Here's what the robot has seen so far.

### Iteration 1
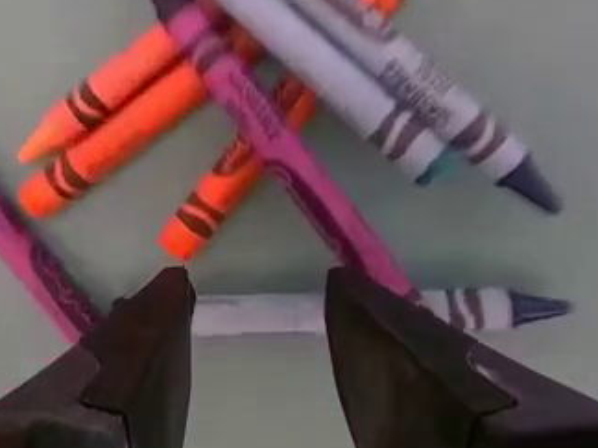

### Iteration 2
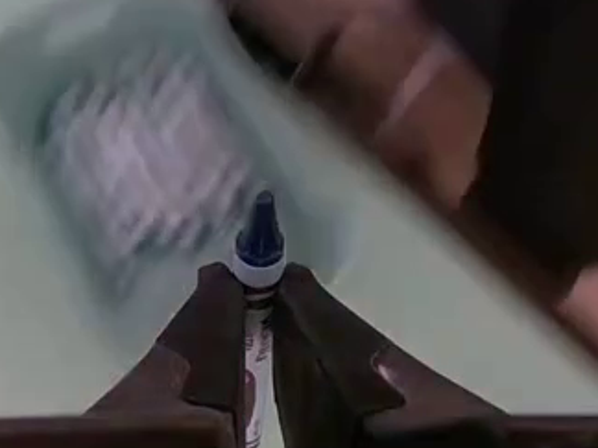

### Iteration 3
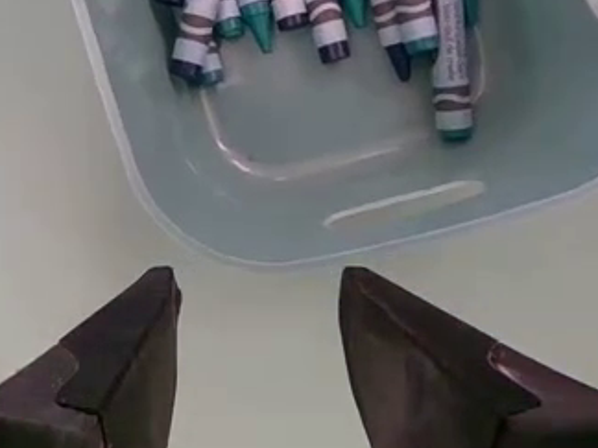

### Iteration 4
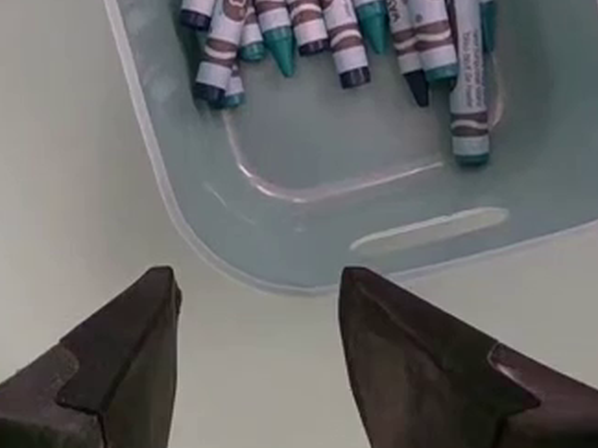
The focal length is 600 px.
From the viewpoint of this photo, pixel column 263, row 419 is 18.3 centimeters away.
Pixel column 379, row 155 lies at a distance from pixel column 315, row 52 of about 3.4 centimeters.
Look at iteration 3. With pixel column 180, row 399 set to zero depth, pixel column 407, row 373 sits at -9.8 centimeters.
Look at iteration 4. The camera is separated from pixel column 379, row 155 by 17.2 centimeters.
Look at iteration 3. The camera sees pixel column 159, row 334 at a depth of 8.2 centimeters.
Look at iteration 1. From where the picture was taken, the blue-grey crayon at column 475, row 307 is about 12.5 centimeters away.
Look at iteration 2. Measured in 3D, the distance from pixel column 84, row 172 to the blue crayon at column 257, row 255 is 18.9 centimeters.
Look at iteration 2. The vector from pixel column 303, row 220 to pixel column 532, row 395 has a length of 13.1 centimeters.
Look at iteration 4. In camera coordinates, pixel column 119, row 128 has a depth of 16.9 centimeters.
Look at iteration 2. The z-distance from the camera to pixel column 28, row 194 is 26.4 centimeters.
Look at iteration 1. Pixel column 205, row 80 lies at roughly 11.3 centimeters from the camera.
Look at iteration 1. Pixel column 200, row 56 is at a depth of 11.2 centimeters.
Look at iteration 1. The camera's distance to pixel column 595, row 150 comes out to 12.6 centimeters.
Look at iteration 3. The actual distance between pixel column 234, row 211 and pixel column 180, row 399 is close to 6.8 centimeters.
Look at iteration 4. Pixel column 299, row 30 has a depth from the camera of 15.9 centimeters.
